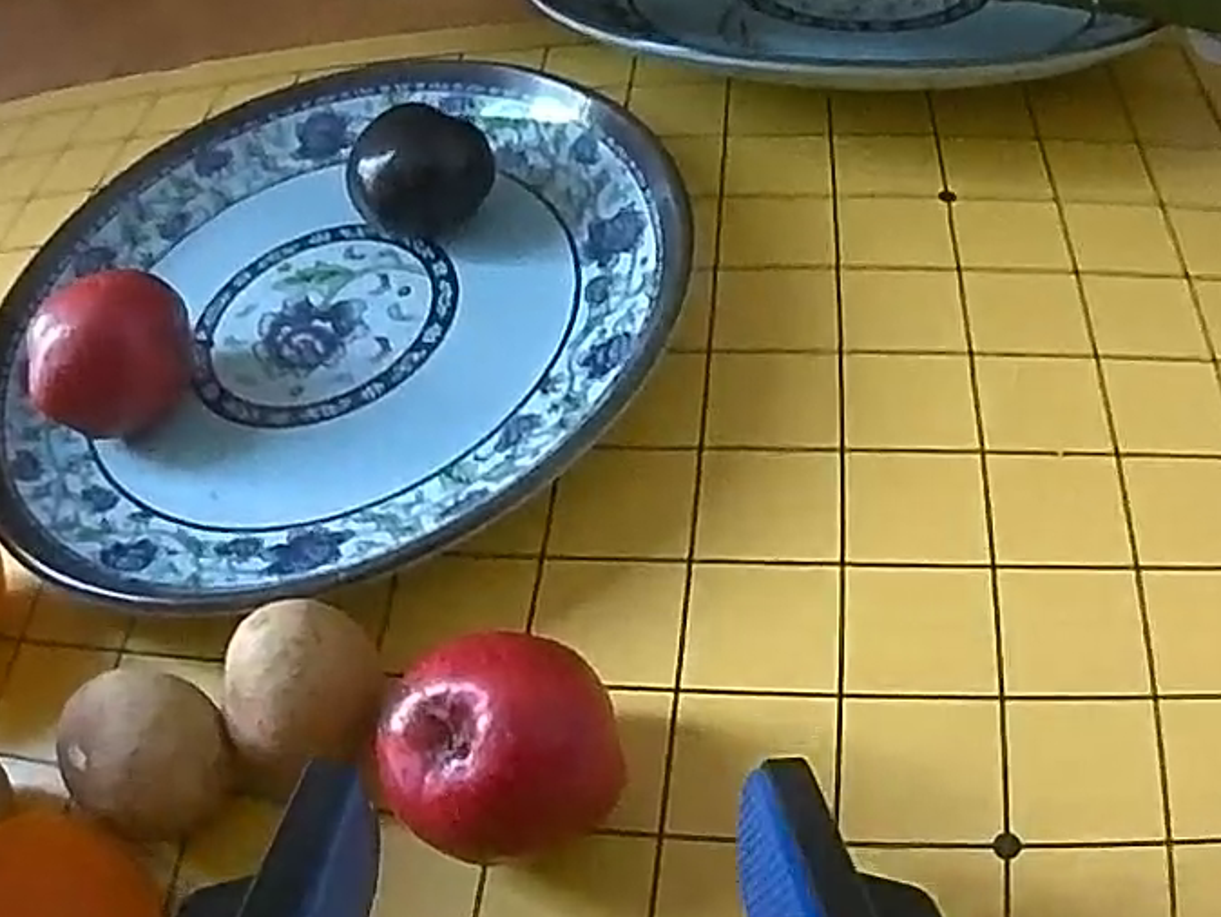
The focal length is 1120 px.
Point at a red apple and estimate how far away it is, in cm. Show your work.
Position in the image: (500, 740)
Edges: (372, 746), (622, 746)
Size in the image = 622 - 372 = 250 px
Actual size ≈ 3.1 cm
Distance from the camera = focal length · actual size / size in the image = 1120 · 3.1 / 250 = 13.9 cm
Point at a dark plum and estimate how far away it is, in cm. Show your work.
Position in the image: (421, 167)
Edges: (398, 237), (441, 108)
Size in the image = √((441 - 398)² + (237 - 108)²) = 136 px
Actual size ≈ 2.7 cm
Distance from the camera = focal length · actual size / size in the image = 1120 · 2.7 / 136 = 22.2 cm
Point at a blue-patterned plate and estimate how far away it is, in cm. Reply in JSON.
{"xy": [564, 410], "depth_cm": 18.6}
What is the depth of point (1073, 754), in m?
0.144
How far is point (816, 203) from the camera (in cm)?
22.0
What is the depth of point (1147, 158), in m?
0.216
